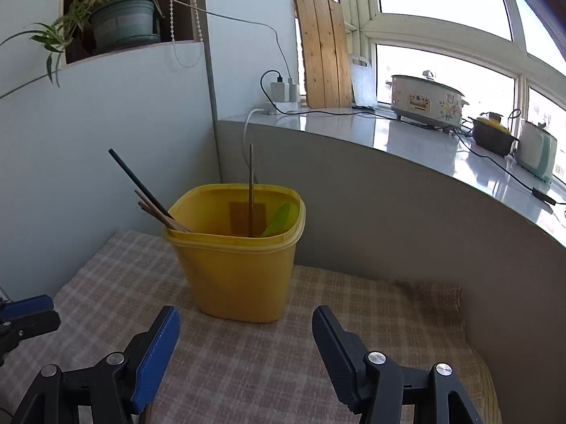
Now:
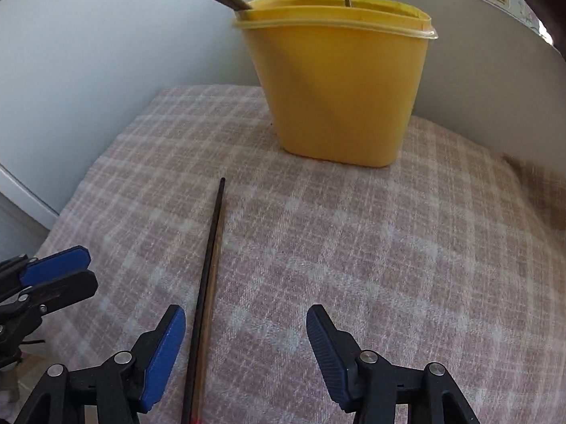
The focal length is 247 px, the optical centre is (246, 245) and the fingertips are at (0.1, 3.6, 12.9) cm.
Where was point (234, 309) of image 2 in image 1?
[164, 418]
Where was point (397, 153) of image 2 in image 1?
[286, 308]
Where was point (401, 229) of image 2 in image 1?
[278, 368]
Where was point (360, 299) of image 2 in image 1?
[245, 414]
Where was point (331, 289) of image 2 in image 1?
[225, 408]
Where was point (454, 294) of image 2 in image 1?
[320, 407]
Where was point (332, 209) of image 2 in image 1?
[229, 357]
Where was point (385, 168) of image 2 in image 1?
[273, 322]
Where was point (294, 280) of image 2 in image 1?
[201, 402]
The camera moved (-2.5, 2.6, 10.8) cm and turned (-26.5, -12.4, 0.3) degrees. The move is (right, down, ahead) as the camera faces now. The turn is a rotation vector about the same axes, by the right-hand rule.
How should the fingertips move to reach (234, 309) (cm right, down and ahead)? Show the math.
Same point in image 1: (164, 418)
Lens distortion: too large to triangulate
Depth: about 16.6 cm
Right of the camera = (x - centre x) * depth / focal length = (234 - 246) * 16.6 / 247 = -0.8 cm
Down from the camera = (y - centre y) * depth / focal length = (309 - 245) * 16.6 / 247 = 4.3 cm
From the fingertips = (right, down, depth) - fingertips = (-0.8, 4.3, 16.6) - (0.1, 3.6, 12.9) = (-0.9, 0.7, 3.7) cm
If I closed now, would that point be between the fingertips? no
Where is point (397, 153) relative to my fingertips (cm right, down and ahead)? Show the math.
Same point in image 1: (286, 308)
Lens distortion: too large to triangulate
Depth: about 18.0 cm
Right of the camera: about 13.5 cm
Down from the camera: about -8.3 cm
From the fingertips = (right, down, depth) - fingertips = (13.5, -8.3, 18.0) - (0.1, 3.6, 12.9) = (13.4, -11.9, 5.1) cm
If I closed now, would that point be between the fingertips? no
